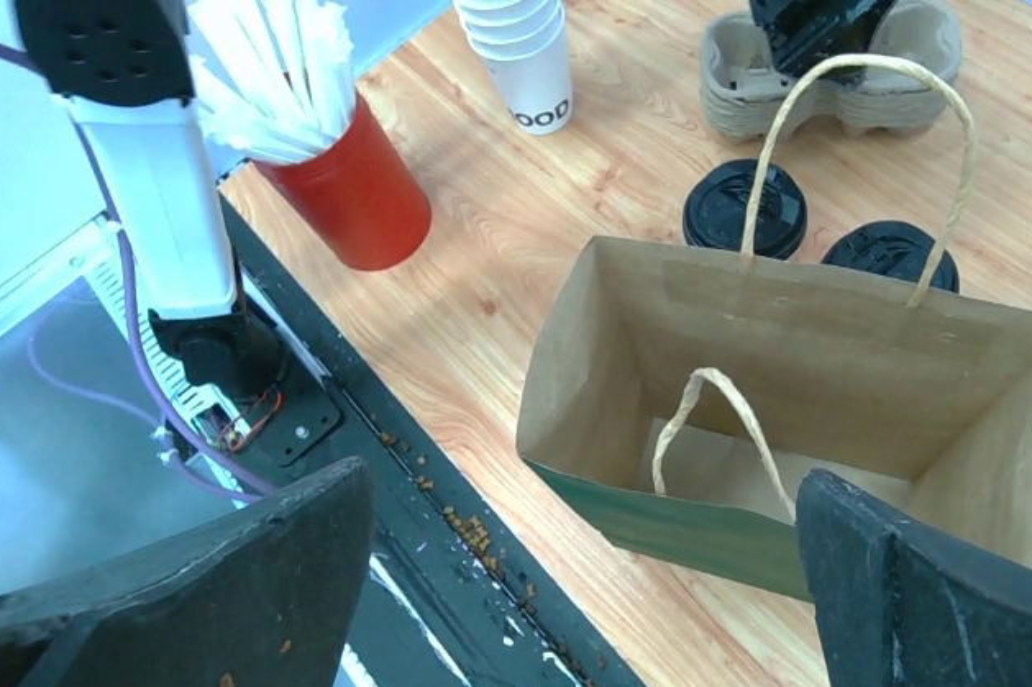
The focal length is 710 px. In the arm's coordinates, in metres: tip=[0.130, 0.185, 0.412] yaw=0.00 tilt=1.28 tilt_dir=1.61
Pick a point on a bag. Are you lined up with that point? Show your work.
Bag: pixel (911, 386)
Going straight down, the gripper lands at: (681, 624)
Error right in the image ≈ 0.137 m
Error up in the image ≈ 0.106 m
Image right, in the arm's axes = (cos(yaw), sin(yaw)) = (cos(0.00), sin(0.00)) = (1.000, 0.000)
Image up, in the arm's axes = (-sin(yaw), cos(yaw)) = (0.000, 1.000)
Move = error right × image right + error up × image up = 0.137 × (1.000, 0.000) + 0.106 × (0.000, 1.000) = (0.137, 0.106) m
Goal = tip + move = (0.130, 0.185) + (0.137, 0.106) = (0.267, 0.291) m
Length of the move = √(0.137² + 0.106²) = 0.173 m
Lined up (within 0.02 m)? 0.173 ≥ 0.02, so no
